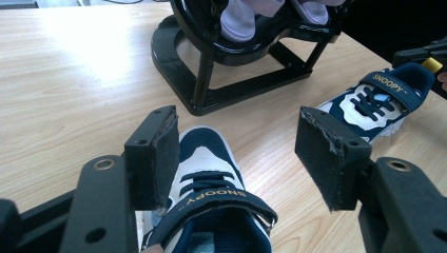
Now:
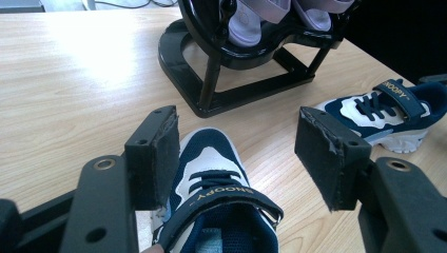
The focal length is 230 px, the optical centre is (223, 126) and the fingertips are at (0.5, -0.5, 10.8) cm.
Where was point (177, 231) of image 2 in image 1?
[165, 238]
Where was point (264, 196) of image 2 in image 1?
[257, 198]
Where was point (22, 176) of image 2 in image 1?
[8, 180]
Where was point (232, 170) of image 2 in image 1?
[225, 171]
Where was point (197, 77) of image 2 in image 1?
[191, 74]
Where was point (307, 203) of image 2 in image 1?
[304, 202]
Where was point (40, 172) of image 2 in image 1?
[27, 175]
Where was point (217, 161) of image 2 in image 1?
[210, 162]
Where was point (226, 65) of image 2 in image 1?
[219, 62]
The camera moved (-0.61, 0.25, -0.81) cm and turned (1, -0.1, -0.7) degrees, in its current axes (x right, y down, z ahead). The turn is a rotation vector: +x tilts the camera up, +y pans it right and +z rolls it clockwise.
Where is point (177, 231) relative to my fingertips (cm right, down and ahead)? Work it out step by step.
In image 1: (165, 238)
Lens distortion: small
Corrected for the turn = (165, 238) rotated by (-1, 0.1, 0.7) degrees = (164, 242)
Shift in x = 164 - 177 = -13 px
Pixels from centre = 164 - 223 = -59 px
Depth = (focal length · move right - pixels from centre · move ahead) / shift = (230 · (-0.61) - (-59) · (-0.81)) / (-13) = (-140.3 - 47.79) / (-13) = -188.09 / (-13) = 14.5 cm
Right of the camera = (x - centre x) · depth / focal length = (177 - 223) · 14.5 / 230 = -2.9 cm
Down from the camera = (y - centre y) · depth / focal length = (231 - 126) · 14.5 / 230 = 6.6 cm
Offset = (right, down, depth) - fingertips = (-2.9, 6.6, 14.5) - (0.5, -0.5, 10.8) = (-3.4, 7.1, 3.7) cm
If I closed now, would that point be between the fingertips? no
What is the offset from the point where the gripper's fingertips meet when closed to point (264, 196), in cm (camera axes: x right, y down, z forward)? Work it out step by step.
In image 1: (257, 198)
Lens distortion: small
Corrected for the turn = (257, 198) rotated by (-1, 0.1, 0.7) degrees = (257, 203)
Shift in x = 257 - 264 = -7 px, too small to triangulate
Estimated depth ≈ 15.8 cm
Right of the camera = (x - centre x) · depth / focal length = (264 - 223) · 15.8 / 230 = 2.8 cm
Down from the camera = (y - centre y) · depth / focal length = (196 - 126) · 15.8 / 230 = 4.8 cm
Offset = (right, down, depth) - fingertips = (2.8, 4.8, 15.8) - (0.5, -0.5, 10.8) = (2.3, 5.3, 5.0) cm
If I closed now, would that point be between the fingertips? no
